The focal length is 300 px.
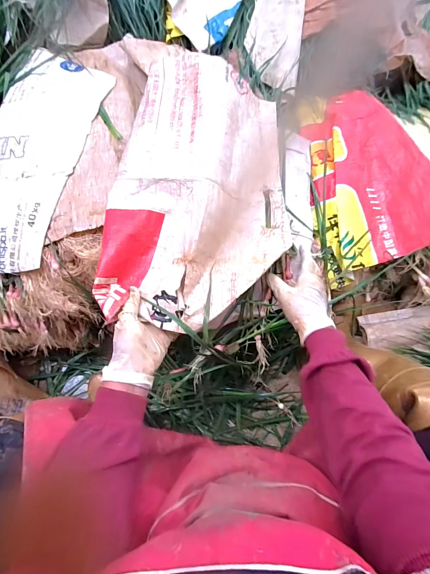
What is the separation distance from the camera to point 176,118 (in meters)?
0.50

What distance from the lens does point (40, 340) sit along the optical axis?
61.2 cm

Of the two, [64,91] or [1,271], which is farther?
[64,91]

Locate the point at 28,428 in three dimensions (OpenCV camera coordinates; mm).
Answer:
(-217, 164, 346)

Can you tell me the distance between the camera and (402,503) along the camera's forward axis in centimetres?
28.6

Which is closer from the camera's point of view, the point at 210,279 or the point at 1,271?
the point at 210,279

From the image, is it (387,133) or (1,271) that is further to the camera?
(387,133)

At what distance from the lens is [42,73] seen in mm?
644

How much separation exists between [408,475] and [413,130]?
28.59 inches

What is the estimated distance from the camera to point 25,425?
34.7 cm

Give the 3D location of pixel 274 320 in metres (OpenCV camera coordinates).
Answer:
(0.107, 0.060, 0.553)

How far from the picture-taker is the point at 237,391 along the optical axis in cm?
68.8

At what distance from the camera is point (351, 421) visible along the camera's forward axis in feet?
1.17

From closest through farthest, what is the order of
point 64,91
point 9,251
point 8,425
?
point 8,425 < point 9,251 < point 64,91

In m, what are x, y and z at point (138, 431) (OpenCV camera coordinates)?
(-0.090, 0.168, 0.353)

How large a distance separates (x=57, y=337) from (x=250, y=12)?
0.84m

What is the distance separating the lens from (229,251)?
49.0 centimetres

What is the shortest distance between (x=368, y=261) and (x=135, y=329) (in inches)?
19.31

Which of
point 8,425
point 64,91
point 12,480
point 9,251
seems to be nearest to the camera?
point 12,480

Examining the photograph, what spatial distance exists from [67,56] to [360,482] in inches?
38.04

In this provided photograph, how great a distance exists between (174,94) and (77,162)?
0.21m

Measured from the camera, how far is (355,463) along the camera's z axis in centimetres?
33.5

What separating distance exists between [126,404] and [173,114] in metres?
0.45
